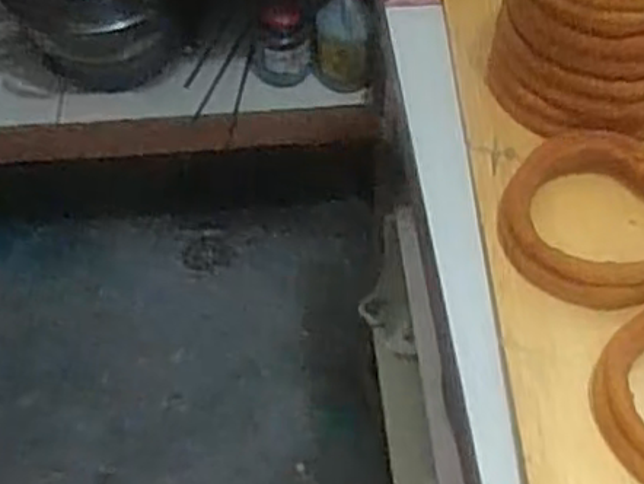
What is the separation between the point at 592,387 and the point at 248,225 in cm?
111.9

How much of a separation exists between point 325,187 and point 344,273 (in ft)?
0.519

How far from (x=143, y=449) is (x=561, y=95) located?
1.043 m

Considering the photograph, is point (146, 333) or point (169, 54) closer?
point (169, 54)

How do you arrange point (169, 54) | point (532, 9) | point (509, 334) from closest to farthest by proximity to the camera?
point (509, 334)
point (532, 9)
point (169, 54)

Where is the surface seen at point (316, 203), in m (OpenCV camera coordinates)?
(-0.006, -0.072, 1.673)

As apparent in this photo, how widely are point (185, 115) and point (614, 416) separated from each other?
1.009 metres

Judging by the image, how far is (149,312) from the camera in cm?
168.6

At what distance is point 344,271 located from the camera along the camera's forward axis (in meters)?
1.611

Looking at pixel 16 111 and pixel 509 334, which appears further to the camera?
pixel 16 111

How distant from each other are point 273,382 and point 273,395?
0.073ft

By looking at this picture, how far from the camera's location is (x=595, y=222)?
78.9 centimetres

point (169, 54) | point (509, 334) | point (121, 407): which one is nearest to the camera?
point (509, 334)

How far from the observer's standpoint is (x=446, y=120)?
3.453 ft

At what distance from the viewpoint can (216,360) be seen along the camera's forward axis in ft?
5.243

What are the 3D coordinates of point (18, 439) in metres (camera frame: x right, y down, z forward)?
(-0.487, 0.316, 1.623)

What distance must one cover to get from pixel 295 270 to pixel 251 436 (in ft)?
0.968

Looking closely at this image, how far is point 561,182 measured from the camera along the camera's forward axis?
2.595 ft

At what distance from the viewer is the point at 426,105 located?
1.071 metres

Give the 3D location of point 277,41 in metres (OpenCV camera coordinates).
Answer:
(-0.066, -0.305, 1.392)

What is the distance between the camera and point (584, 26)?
72.5 cm

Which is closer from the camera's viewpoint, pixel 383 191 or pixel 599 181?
pixel 599 181

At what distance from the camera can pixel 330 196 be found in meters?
1.650
